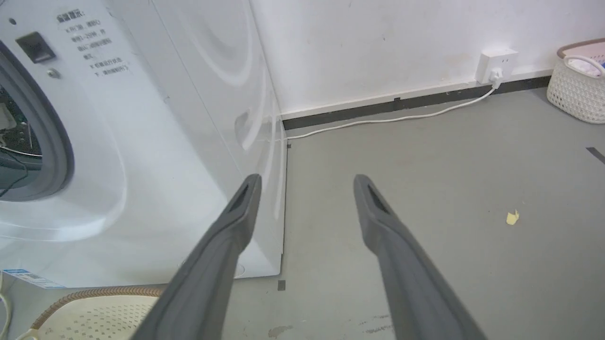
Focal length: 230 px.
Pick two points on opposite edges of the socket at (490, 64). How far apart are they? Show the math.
Actual size ≈ 10.5 cm
Edges: (479, 61), (511, 70)
Apparent size = √((511 − 479)² + (70 − 61)²) = 33 px
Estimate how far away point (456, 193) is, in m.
0.545
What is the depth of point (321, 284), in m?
0.466
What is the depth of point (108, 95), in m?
0.189
